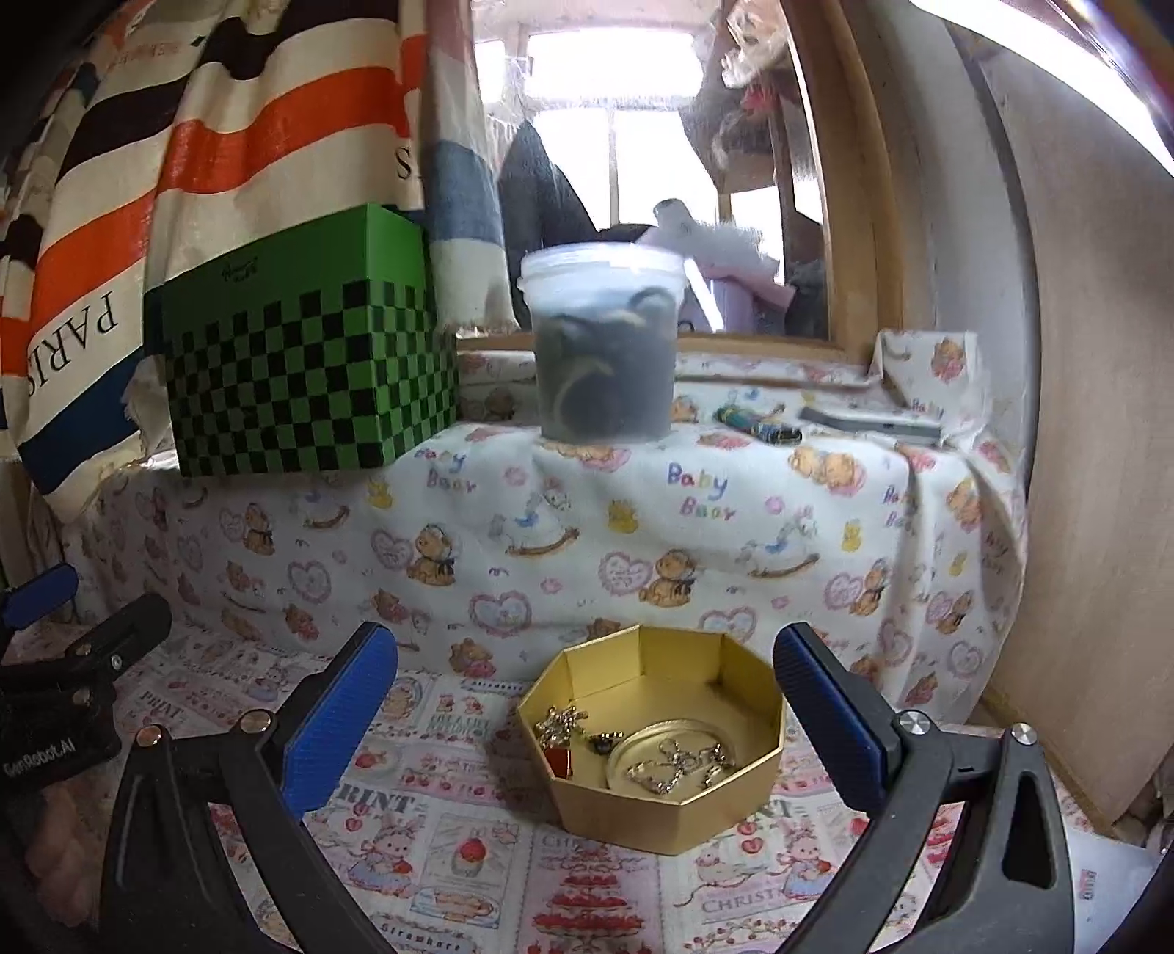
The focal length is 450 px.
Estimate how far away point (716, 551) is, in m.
0.224
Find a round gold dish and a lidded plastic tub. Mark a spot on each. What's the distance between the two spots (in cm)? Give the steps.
Round gold dish: pixel (676, 759), depth ≈ 18.6 cm
Lidded plastic tub: pixel (604, 338), depth ≈ 21.4 cm
Difference across the image ≈ 20.7 cm
Depth difference = 21.4 − 18.6 = 2.8 cm
Straight-line distance = √(difference across the image² + depth difference²) = √(20.7² + 2.8²) = 20.9 cm
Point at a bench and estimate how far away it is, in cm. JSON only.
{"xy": [456, 865], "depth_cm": 13.0}
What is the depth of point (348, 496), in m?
0.225
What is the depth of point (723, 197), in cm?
122.2
